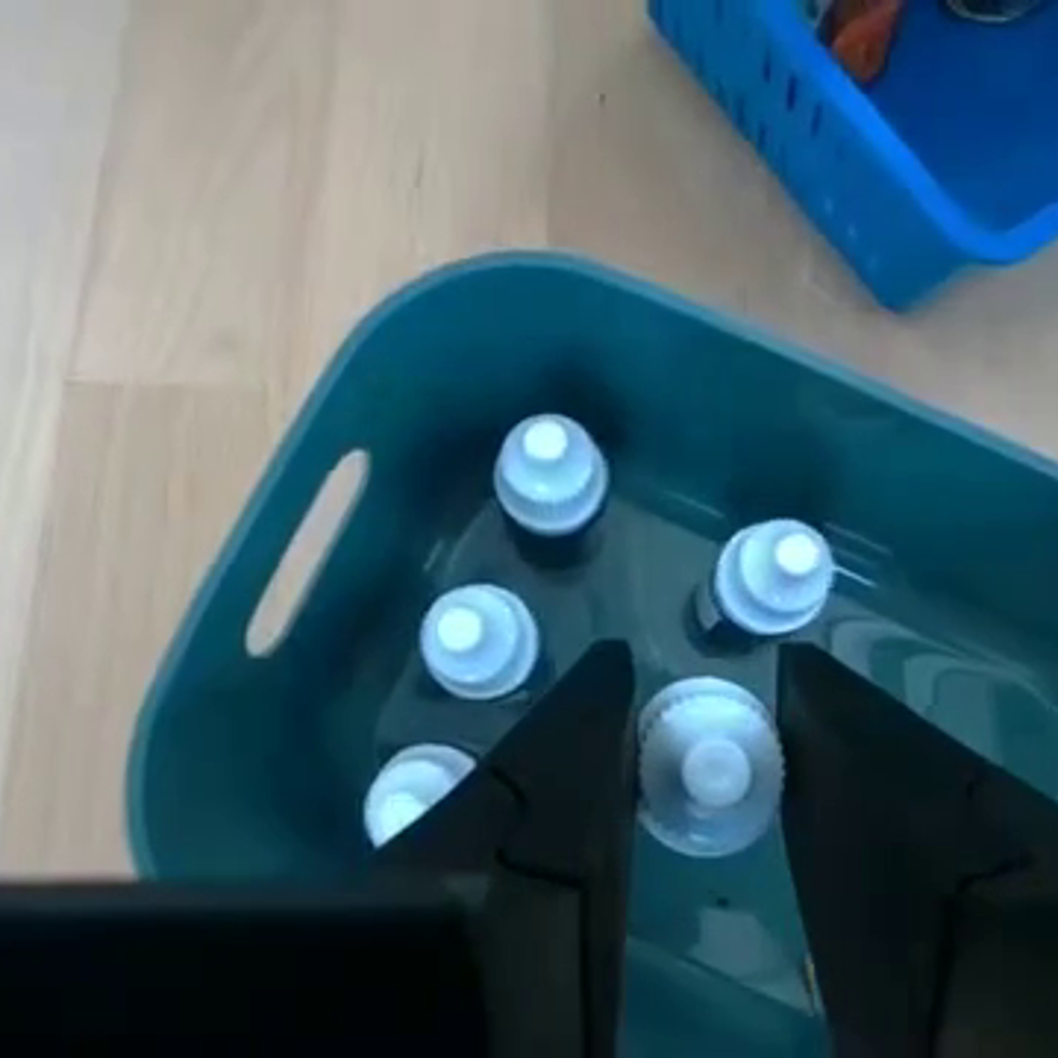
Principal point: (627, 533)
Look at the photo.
Tell me the coordinates of the small white-capped bottle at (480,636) in the camera's frame of reference, where the axes are x right, y down, z forward, in centimetres.

[-2.0, 1.6, 13.9]

